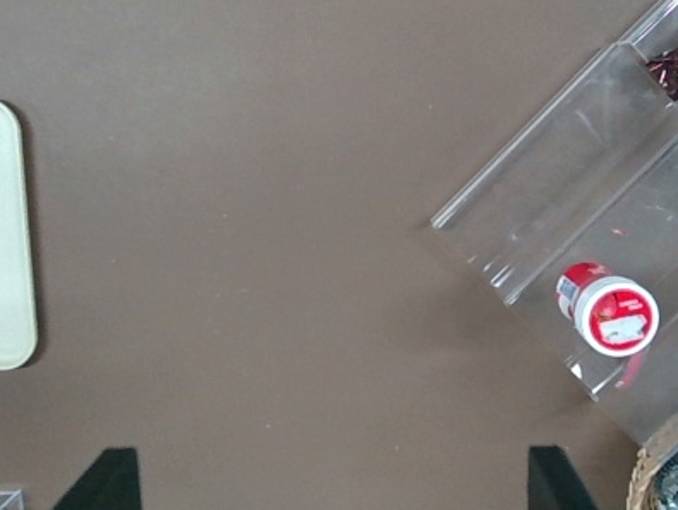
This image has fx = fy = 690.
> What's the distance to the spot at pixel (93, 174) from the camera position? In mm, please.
623 mm.
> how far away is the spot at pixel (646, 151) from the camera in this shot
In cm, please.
56.9 cm.
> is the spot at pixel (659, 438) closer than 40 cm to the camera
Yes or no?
No.
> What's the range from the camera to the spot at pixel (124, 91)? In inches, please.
23.9 in.
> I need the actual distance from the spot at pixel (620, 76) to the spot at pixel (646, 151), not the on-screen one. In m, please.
0.069 m.
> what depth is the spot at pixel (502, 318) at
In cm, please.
61.2 cm.
